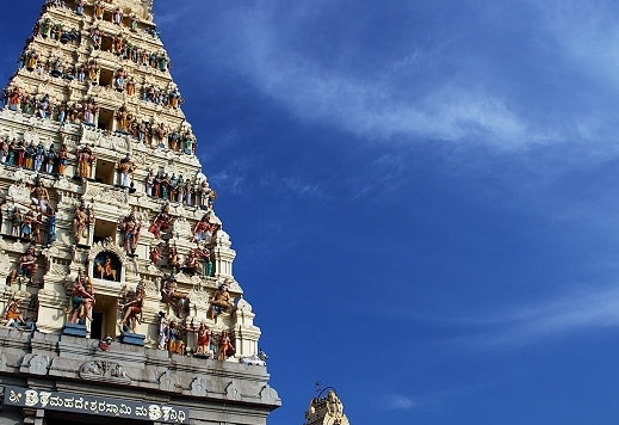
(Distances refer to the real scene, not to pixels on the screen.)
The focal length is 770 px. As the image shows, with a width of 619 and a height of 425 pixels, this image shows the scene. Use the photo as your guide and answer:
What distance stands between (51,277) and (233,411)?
296 inches

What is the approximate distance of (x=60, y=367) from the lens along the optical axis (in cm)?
2283

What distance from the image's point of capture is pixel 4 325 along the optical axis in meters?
23.5

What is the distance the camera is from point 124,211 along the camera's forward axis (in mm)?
28378

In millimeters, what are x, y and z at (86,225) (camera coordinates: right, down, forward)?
(-7917, 449, 27086)

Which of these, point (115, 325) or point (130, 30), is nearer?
point (115, 325)

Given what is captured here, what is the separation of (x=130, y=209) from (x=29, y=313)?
5.73 m

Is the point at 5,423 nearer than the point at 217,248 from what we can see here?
Yes

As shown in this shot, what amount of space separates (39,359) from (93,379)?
5.50 feet

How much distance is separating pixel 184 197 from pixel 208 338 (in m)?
6.63

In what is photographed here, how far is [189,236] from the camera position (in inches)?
1139

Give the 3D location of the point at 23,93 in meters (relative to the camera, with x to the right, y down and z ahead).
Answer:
(-11.24, -4.64, 30.18)

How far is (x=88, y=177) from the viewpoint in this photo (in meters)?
28.9

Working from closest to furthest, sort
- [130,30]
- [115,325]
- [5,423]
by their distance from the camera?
[5,423]
[115,325]
[130,30]

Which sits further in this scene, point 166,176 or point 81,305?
point 166,176

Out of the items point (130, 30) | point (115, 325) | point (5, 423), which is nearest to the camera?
point (5, 423)

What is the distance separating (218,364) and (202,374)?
70 centimetres

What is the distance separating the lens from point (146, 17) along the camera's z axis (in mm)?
37492

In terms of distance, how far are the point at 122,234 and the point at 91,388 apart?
6.58m

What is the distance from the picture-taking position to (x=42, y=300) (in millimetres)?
24710

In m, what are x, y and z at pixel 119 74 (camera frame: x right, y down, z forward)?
(-8.25, -5.97, 33.55)

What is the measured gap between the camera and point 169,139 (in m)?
32.5

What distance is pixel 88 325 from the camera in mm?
24845
